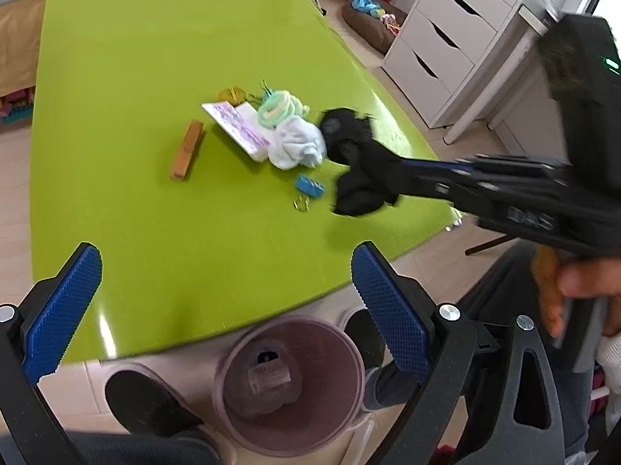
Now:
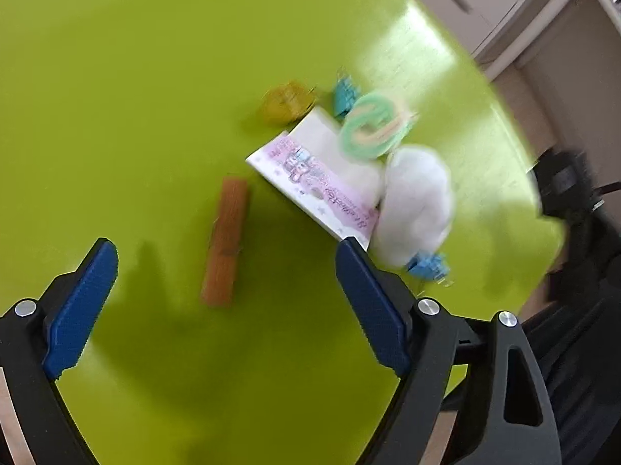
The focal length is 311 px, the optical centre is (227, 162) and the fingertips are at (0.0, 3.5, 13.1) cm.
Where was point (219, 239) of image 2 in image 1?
[184, 144]
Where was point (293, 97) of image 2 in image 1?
[235, 92]
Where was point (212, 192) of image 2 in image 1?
[183, 128]
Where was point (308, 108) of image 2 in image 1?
[243, 99]
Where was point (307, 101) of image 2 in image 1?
[244, 96]
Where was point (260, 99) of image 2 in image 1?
[217, 93]
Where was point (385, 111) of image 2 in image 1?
[281, 99]
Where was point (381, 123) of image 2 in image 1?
[277, 105]
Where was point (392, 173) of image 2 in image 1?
[281, 128]
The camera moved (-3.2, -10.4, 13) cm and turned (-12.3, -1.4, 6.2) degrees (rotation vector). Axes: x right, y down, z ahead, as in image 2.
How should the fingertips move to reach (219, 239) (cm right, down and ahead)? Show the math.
Match in image 1: (184, 144)
Lens distortion: small
Without the rotation = (184, 144) rotated by (12.3, 1.4, -6.2) degrees = (185, 80)
Disparity in y = 80 - 239 = -159 px
Pixels from centre = 80 - 162 = -82 px
Depth = (focal length * move down - pixels from centre * move ahead) / disparity = (311 * (-10.4) - (-82) * 13) / (-159) = (-3234.4 - (-1066)) / (-159) = -2168.4 / (-159) = 13.6 cm
Right of the camera = (x - centre x) * depth / focal length = (219 - 227) * 13.6 / 311 = -0.3 cm
Down from the camera = (y - centre y) * depth / focal length = (239 - 162) * 13.6 / 311 = 3.4 cm
Offset = (right, down, depth) - fingertips = (-0.3, 3.4, 13.6) - (0.0, 3.5, 13.1) = (-0.3, -0.1, 0.5) cm
Would the fingertips close on that exact spot? maybe
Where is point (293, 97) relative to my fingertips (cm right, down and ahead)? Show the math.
Match in image 1: (235, 92)
Lens distortion: small
Without the rotation = (235, 92) rotated by (12.3, 1.4, -6.2) degrees = (232, 16)
Disparity in y = 16 - 97 = -81 px
Pixels from centre = 16 - 162 = -146 px
Depth = (focal length * move down - pixels from centre * move ahead) / disparity = (311 * (-10.4) - (-146) * 13) / (-81) = (-3234.4 - (-1898)) / (-81) = -1336.4 / (-81) = 16.5 cm
Right of the camera = (x - centre x) * depth / focal length = (293 - 227) * 16.5 / 311 = 3.5 cm
Down from the camera = (y - centre y) * depth / focal length = (97 - 162) * 16.5 / 311 = -3.4 cm
Offset = (right, down, depth) - fingertips = (3.5, -3.4, 16.5) - (0.0, 3.5, 13.1) = (3.5, -6.9, 3.4) cm
Would the fingertips close on that exact spot? no
